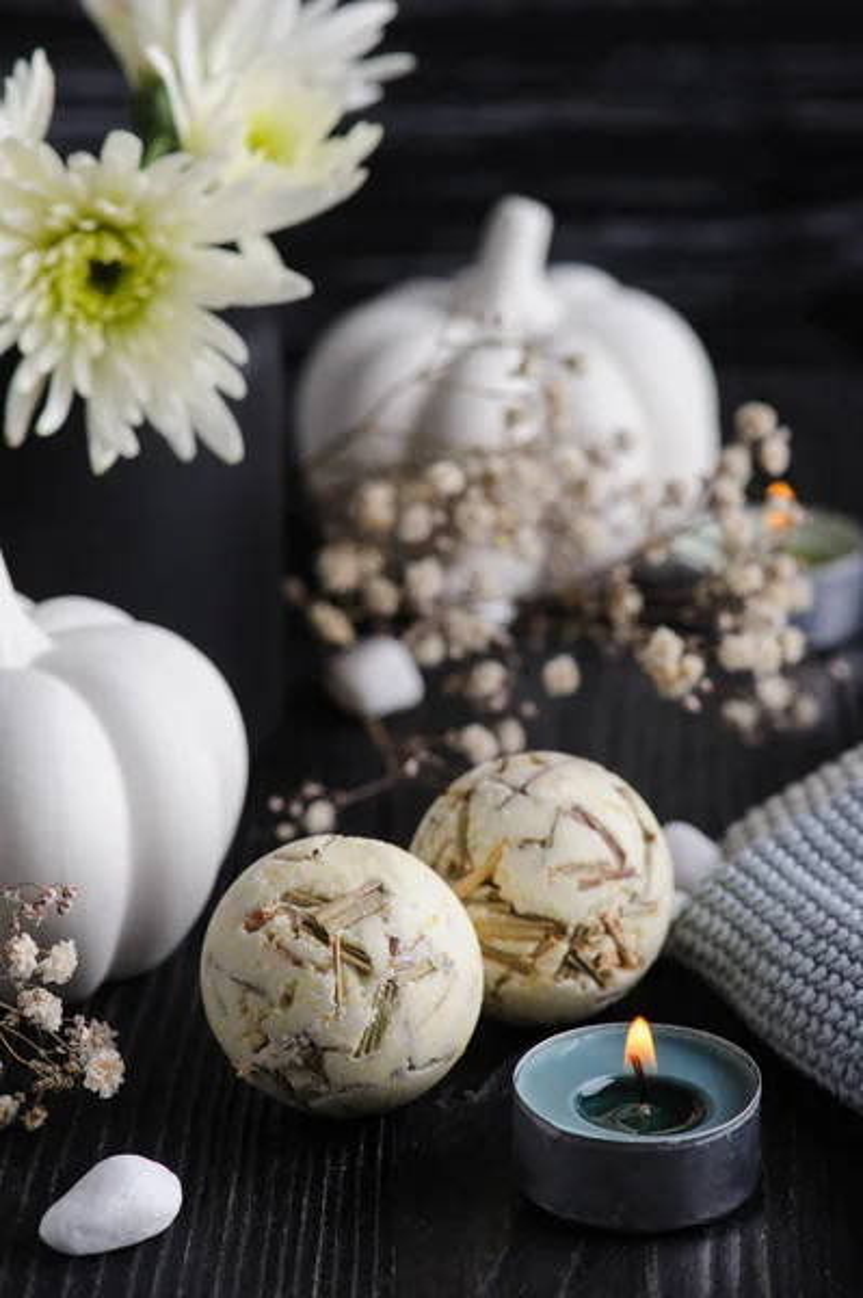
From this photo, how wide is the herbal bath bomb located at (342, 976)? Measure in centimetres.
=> Looks like 4.4 centimeters.
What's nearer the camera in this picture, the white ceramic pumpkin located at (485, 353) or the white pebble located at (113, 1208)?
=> Should be the white pebble.
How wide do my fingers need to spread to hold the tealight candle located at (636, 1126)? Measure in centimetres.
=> 3.7 centimeters wide.
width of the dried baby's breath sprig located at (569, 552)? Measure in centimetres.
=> Maybe 10.5 centimeters.
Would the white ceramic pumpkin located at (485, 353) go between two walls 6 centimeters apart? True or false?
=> False
